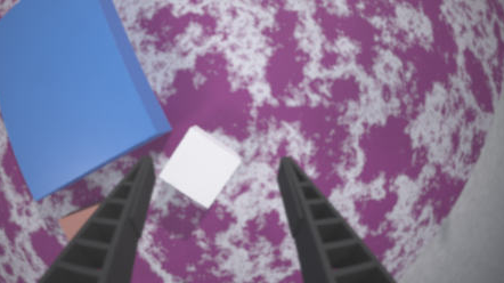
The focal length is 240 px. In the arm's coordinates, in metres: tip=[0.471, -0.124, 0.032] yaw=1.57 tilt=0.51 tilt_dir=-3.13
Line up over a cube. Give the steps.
Cube: pixel (201, 167)
Going straight down, the gripper lands at: (217, 147)
Error right in the picture ≈ -0.011 m
Error up in the picture ≈ -0.014 m
Picture right, in the arm's axes = (cos(yaw), sin(yaw)) = (cos(1.57), sin(1.57)) = (0.001, 1.000)
Picture up, in the arm's axes = (-sin(yaw), cos(yaw)) = (-1.000, 0.001)
Move = error right * picture right + error up * picture up = -0.011 * (0.001, 1.000) + (-0.014) * (-1.000, 0.001) = (0.014, -0.011) m
Goal = tip + move = (0.471, -0.124) + (0.014, -0.011) = (0.485, -0.135) m
Distance to move = sqrt(0.014^2 + (-0.011)^2) = 0.018 m
Lined up before the move (within 0.02 m)? 0.018 < 0.02, so yes
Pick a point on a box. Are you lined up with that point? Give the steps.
Box: pixel (70, 81)
Going straight down, the gripper lands at: (217, 147)
Error right in the picture ≈ -0.110 m
Error up in the picture ≈ 0.047 m
Picture right, in the arm's axes = (cos(yaw), sin(yaw)) = (cos(1.57), sin(1.57)) = (0.001, 1.000)
Picture up, in the arm's axes = (-sin(yaw), cos(yaw)) = (-1.000, 0.001)
Move = error right * picture right + error up * picture up = -0.110 * (0.001, 1.000) + 0.047 * (-1.000, 0.001) = (-0.047, -0.110) m
Goal = tip + move = (0.471, -0.124) + (-0.047, -0.110) = (0.424, -0.234) m
Distance to move = sqrt((-0.047)^2 + (-0.110)^2) = 0.120 m
Lined up (within 0.02 m)? 0.120 >= 0.02, so no
